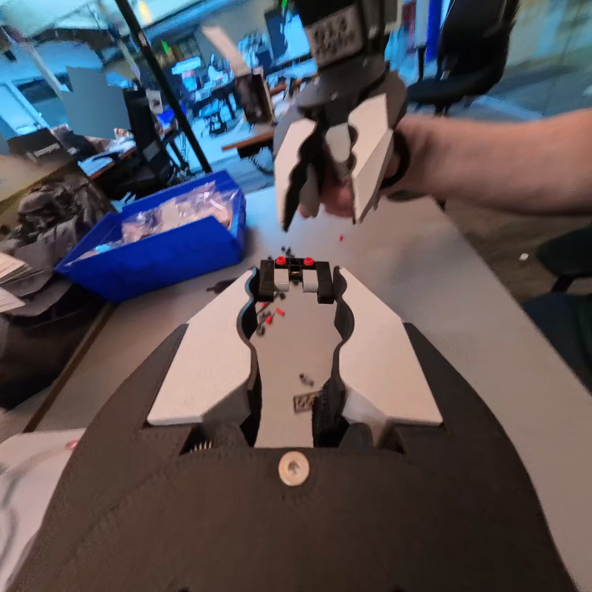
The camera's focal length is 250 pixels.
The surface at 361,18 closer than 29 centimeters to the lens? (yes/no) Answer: yes
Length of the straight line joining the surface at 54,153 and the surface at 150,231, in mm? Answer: about 198 millimeters
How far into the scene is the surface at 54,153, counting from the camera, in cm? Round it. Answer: about 46 centimeters
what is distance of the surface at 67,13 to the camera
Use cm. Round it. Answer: about 429 centimeters
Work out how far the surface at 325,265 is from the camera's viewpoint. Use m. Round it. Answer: about 0.14 meters
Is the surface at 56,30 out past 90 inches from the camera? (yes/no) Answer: yes
